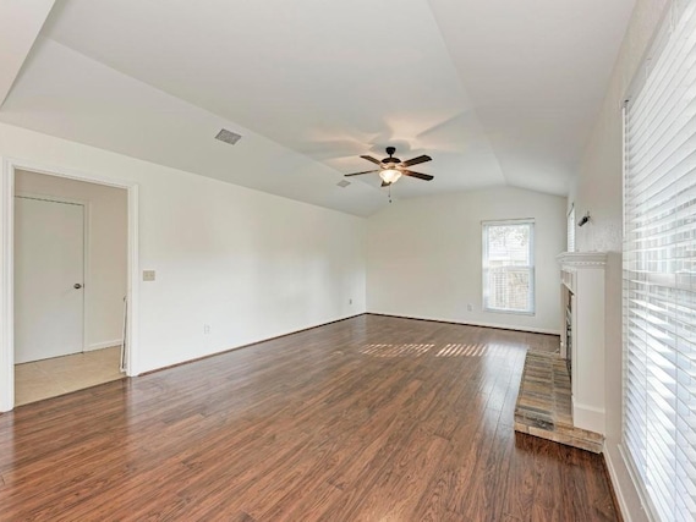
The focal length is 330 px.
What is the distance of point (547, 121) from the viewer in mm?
2773

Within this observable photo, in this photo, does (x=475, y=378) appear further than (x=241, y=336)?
No

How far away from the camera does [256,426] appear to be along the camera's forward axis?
8.75ft

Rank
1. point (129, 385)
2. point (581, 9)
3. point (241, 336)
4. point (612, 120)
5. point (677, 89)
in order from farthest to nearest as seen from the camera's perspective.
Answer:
1. point (241, 336)
2. point (129, 385)
3. point (612, 120)
4. point (581, 9)
5. point (677, 89)

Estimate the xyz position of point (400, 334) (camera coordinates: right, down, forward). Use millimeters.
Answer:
(955, 1317, 5834)

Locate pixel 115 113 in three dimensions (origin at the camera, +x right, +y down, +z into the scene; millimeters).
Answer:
(-2110, -1348, 3057)

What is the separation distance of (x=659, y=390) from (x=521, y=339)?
462cm

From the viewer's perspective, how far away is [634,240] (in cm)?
155

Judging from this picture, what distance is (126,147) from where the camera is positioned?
357 cm

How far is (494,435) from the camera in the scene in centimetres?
246

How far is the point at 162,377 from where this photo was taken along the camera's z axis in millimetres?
3766

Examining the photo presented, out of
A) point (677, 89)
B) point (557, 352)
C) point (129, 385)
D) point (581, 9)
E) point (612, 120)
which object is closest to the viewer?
point (677, 89)

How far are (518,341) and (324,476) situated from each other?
14.1ft

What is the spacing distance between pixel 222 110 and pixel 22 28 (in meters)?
1.50

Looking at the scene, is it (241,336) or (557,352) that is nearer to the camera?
(557,352)

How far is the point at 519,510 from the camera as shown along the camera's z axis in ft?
5.68

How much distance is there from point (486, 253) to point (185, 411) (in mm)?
5642

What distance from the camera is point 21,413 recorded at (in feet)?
9.53

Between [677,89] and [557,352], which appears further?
[557,352]

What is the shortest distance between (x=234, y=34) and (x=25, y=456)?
313 cm

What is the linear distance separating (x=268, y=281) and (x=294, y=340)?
107cm

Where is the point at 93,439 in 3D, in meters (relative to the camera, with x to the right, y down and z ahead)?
(-1.89, 1.33, 2.50)

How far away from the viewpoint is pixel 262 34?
211cm
